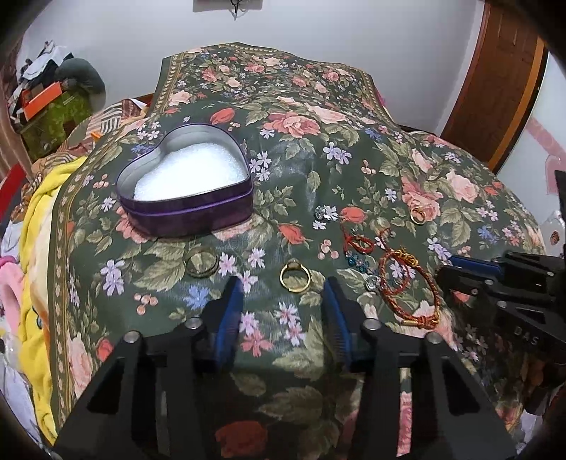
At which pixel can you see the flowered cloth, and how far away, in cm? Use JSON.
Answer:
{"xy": [318, 170], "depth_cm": 18.3}

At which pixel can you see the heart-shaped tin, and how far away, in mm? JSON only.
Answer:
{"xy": [184, 187], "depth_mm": 134}

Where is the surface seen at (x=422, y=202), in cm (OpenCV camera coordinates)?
(14.8, -2.7, 19.7)

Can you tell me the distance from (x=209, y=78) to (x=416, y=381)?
2.096 feet

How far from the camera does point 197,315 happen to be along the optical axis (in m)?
0.102

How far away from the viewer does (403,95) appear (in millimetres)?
1394

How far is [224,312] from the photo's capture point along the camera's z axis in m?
0.085

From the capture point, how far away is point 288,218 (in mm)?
160

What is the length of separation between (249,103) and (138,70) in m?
1.407

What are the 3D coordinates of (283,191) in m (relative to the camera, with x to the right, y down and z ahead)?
(0.000, -0.029, 0.173)

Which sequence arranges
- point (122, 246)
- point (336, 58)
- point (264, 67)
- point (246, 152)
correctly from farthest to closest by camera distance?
point (336, 58) > point (264, 67) > point (246, 152) > point (122, 246)

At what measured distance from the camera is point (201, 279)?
0.119m

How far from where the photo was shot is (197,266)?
0.125 metres

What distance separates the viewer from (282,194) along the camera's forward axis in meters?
0.172

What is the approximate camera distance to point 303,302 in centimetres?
12.0

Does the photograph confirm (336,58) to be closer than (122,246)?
No

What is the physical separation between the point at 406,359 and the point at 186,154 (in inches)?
7.48

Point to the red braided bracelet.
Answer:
(410, 287)

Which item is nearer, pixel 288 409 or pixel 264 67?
pixel 288 409

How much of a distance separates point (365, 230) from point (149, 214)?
155 millimetres
